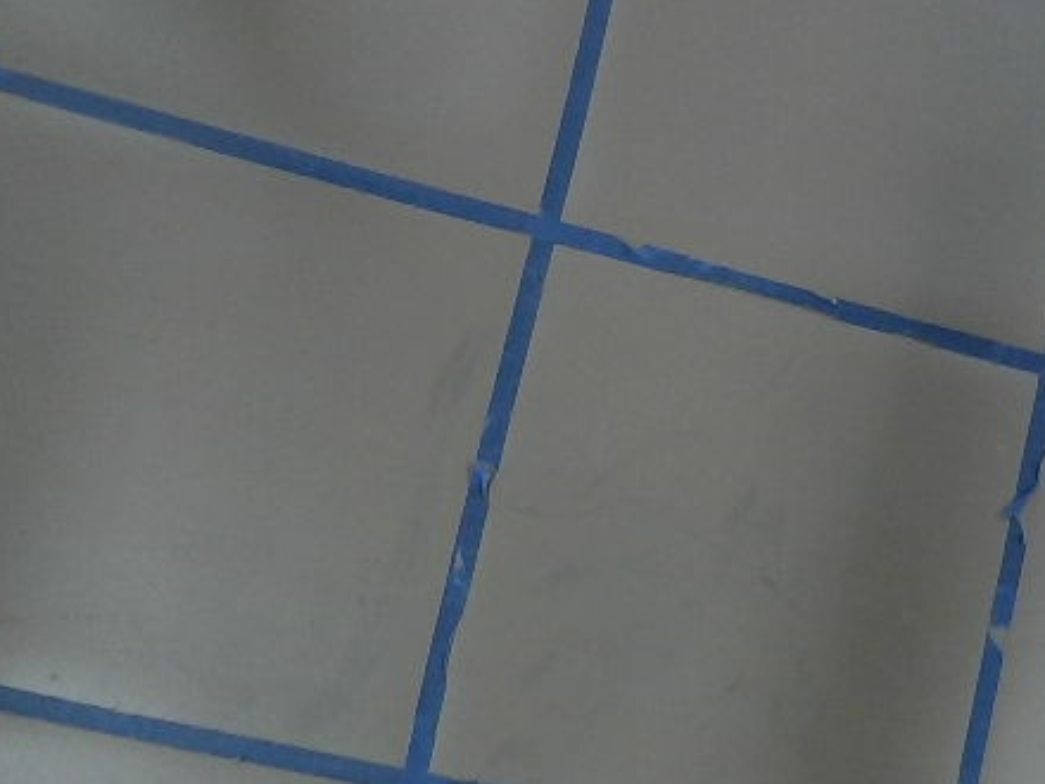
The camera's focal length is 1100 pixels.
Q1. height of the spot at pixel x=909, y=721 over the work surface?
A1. 0.0cm.

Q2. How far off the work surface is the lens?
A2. 46.4cm.

